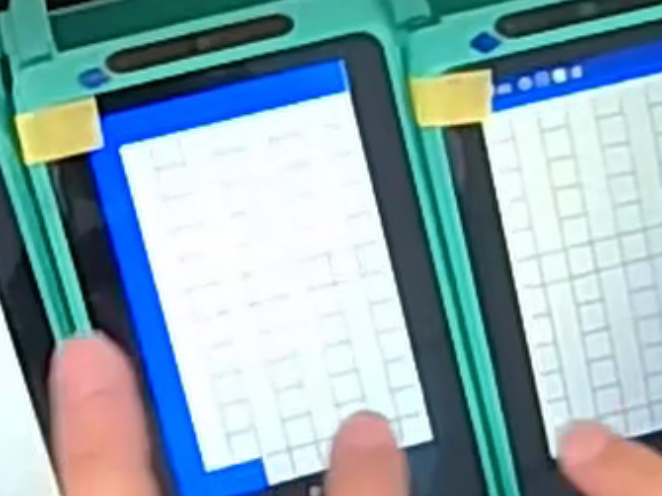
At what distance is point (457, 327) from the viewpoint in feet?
0.947

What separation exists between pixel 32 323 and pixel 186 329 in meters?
0.030

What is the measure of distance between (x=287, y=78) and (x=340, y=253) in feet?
0.119

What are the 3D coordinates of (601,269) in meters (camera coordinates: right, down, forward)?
(0.055, 0.004, 0.291)

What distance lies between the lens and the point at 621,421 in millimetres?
295

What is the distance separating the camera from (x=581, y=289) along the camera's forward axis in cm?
29.1

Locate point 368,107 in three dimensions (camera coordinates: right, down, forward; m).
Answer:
(0.007, -0.028, 0.283)

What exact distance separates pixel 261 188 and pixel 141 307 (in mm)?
33

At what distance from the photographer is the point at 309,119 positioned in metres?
0.283

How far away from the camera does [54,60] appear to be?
28.2 centimetres

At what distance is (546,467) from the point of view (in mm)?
294

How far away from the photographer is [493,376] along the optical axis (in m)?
0.291

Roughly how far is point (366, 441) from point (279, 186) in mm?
53

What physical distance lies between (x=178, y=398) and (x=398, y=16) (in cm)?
8.9

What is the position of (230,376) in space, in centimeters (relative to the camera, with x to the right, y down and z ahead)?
(-2.0, 2.6, 28.5)

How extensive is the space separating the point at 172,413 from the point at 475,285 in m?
0.066

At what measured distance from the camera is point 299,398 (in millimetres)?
287

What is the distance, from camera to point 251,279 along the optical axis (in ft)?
0.931
